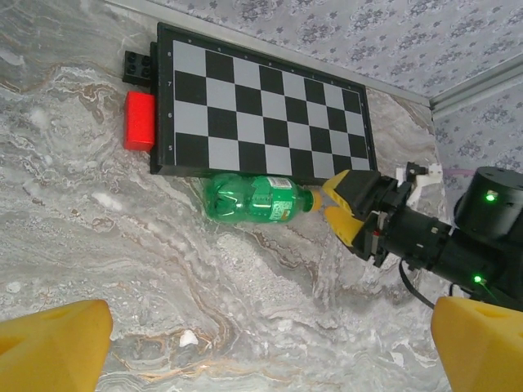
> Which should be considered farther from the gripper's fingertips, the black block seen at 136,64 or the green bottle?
the black block
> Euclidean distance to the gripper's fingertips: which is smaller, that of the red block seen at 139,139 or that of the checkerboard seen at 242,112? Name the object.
the red block
